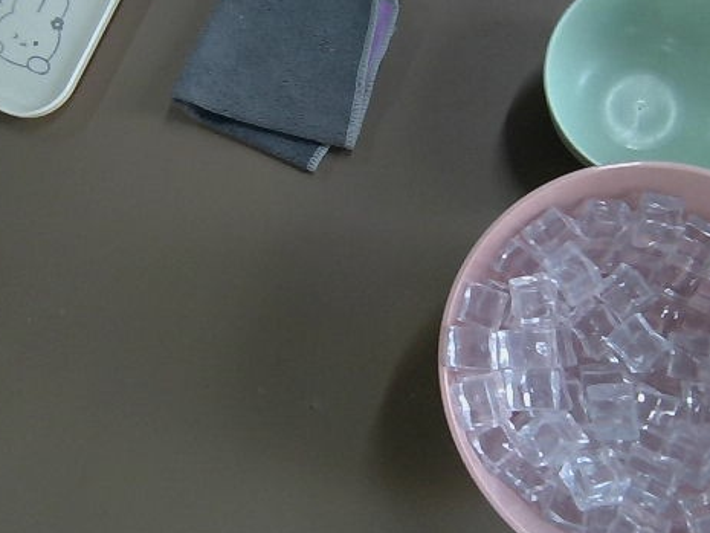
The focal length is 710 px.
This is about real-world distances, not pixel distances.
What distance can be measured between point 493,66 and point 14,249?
13.55 inches

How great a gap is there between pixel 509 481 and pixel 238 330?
18.9 cm

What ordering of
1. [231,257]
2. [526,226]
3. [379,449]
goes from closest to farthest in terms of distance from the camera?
[526,226], [379,449], [231,257]

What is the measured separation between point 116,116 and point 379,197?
19.2 centimetres

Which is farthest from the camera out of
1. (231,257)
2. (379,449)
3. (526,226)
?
(231,257)

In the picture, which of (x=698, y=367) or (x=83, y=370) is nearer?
(x=698, y=367)

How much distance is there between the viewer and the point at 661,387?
1.234ft

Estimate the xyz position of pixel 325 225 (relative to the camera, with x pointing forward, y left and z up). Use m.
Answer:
(0.457, 0.019, 0.027)

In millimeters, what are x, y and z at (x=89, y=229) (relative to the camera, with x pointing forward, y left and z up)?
(472, 179, 25)

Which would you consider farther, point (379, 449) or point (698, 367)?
point (379, 449)

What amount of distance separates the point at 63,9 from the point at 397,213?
0.285 m

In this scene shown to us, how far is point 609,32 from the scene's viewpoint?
426 mm

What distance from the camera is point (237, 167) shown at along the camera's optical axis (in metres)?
0.469

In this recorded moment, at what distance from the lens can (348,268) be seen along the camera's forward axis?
0.450 m

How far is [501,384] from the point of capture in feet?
1.157

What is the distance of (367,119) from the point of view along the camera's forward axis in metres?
0.466

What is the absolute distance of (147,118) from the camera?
481mm

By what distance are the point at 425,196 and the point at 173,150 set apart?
173 millimetres

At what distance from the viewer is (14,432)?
17.86 inches

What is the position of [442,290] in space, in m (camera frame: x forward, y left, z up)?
(0.442, -0.054, -0.015)

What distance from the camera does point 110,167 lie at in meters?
0.478

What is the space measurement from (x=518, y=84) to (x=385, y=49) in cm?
9.0

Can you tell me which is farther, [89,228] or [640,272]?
[89,228]
